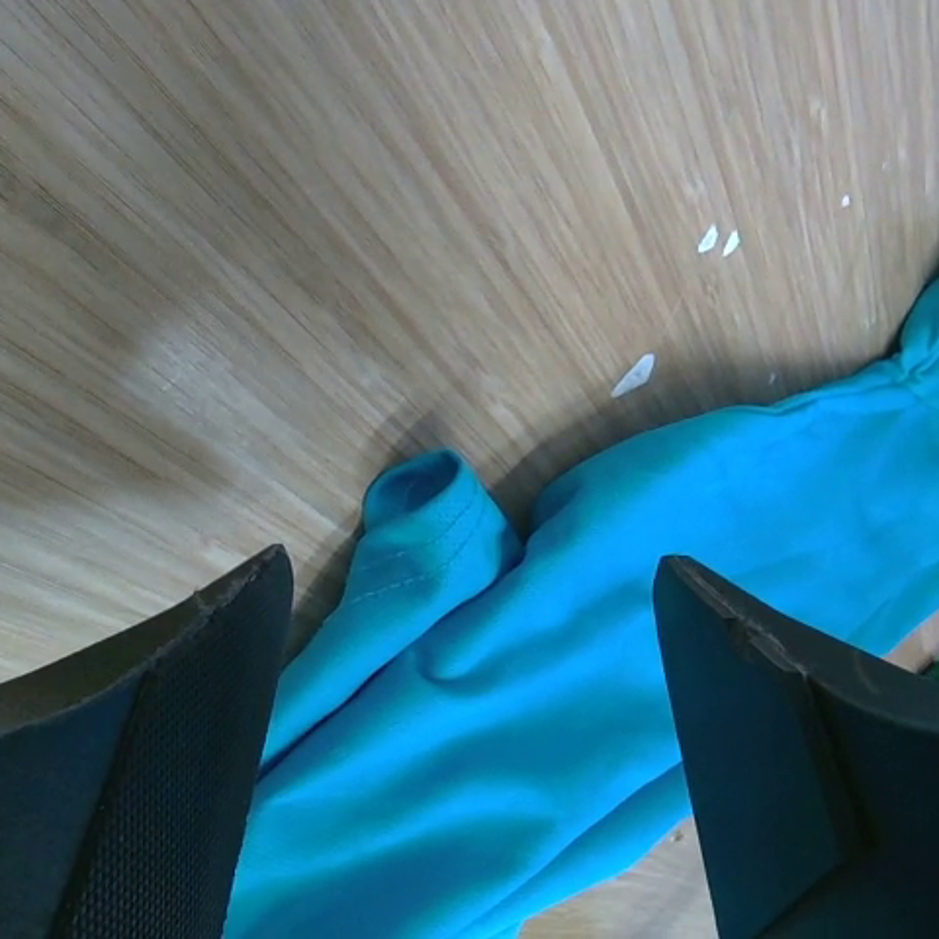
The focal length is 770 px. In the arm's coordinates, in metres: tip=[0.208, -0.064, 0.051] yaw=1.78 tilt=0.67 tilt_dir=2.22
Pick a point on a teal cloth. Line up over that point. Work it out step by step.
Teal cloth: at (474, 754)
Where the gripper would land: (370, 467)
Gap right in the picture ≈ 0.009 m
Gap up in the picture ≈ -0.084 m
Picture right, in the arm's axes = (cos(yaw), sin(yaw)) = (cos(1.78), sin(1.78)) = (-0.208, 0.978)
Picture up, in the arm's axes = (-sin(yaw), cos(yaw)) = (-0.978, -0.208)
Move = gap right × picture right + gap up × picture up = 0.009 × (-0.208, 0.978) + (-0.084) × (-0.978, -0.208) = (0.080, 0.026) m
Goal = tip + move = (0.208, -0.064) + (0.080, 0.026) = (0.288, -0.038) m
Length of the move = √(0.080² + 0.026²) = 0.084 m
Lined up before moving (within 0.02 m)? 0.084 ≥ 0.02, so no
